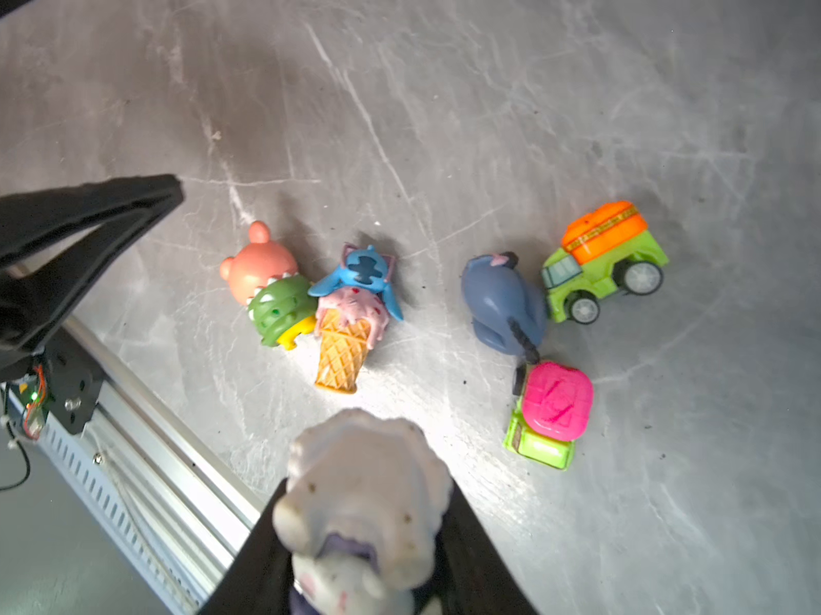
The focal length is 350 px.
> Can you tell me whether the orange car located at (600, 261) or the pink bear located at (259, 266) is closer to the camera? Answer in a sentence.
For the orange car located at (600, 261) versus the pink bear located at (259, 266), closer to the camera is the orange car.
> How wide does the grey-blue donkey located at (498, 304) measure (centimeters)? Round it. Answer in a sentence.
The real width of the grey-blue donkey located at (498, 304) is roughly 3 cm.
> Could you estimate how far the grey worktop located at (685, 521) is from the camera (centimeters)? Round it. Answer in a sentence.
The camera is separated from the grey worktop located at (685, 521) by 16 cm.
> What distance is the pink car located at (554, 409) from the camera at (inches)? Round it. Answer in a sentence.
The range from the camera to the pink car located at (554, 409) is 6 in.
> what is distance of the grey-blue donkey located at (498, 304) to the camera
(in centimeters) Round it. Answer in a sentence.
Along the camera's viewing axis, the grey-blue donkey located at (498, 304) is 15 cm out.
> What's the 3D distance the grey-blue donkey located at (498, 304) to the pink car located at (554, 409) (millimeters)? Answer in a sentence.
The Euclidean distance from the grey-blue donkey located at (498, 304) to the pink car located at (554, 409) measures 47 mm.
